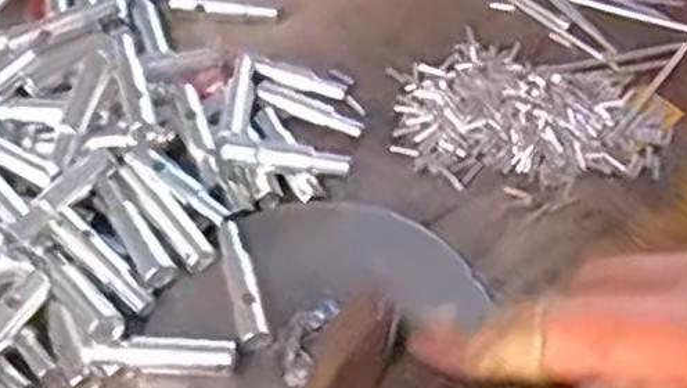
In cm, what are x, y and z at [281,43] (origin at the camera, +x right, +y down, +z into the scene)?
(-2.9, -7.2, 42.6)

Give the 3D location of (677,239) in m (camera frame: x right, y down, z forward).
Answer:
(0.138, 0.019, 0.361)

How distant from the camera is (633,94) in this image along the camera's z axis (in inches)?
15.78

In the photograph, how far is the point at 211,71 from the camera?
40.1 centimetres

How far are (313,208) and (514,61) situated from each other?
0.411ft

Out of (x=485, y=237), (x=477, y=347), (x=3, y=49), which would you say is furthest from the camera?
(x=3, y=49)

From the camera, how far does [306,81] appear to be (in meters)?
0.400

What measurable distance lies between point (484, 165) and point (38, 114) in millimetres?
187

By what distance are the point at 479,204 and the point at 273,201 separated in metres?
0.086

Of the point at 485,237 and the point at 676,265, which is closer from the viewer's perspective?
the point at 676,265

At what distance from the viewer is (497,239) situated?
0.361m

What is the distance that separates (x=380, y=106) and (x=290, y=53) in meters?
0.055

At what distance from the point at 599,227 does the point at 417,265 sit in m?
0.081

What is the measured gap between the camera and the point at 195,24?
42.9cm

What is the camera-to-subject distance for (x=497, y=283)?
347 mm

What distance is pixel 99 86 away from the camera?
367 mm

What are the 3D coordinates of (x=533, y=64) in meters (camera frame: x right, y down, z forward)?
(0.089, -0.060, 0.411)

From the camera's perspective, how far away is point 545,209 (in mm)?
369

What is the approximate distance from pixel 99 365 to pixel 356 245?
105 millimetres

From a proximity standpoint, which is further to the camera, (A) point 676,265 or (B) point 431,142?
(B) point 431,142

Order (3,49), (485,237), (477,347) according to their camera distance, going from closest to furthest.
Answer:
(477,347), (485,237), (3,49)

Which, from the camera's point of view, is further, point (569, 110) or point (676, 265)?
point (569, 110)

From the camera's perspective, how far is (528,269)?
352 mm
